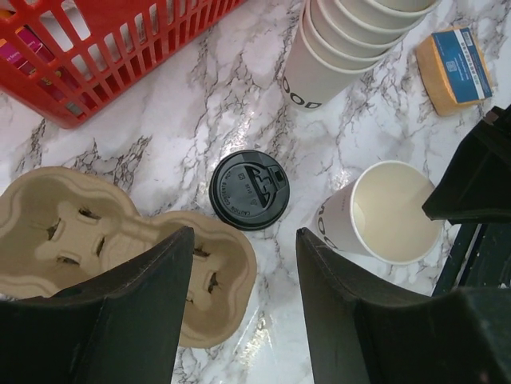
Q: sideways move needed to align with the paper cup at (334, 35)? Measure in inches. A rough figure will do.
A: right 3 in
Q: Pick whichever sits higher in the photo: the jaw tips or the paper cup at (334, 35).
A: the paper cup at (334, 35)
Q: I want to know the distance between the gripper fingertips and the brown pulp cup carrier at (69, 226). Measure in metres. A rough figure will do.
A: 0.22 m
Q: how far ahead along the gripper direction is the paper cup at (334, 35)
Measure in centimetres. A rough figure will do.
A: 18 cm
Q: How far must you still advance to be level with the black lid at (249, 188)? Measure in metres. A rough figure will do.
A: 0.14 m
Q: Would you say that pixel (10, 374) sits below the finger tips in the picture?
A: yes
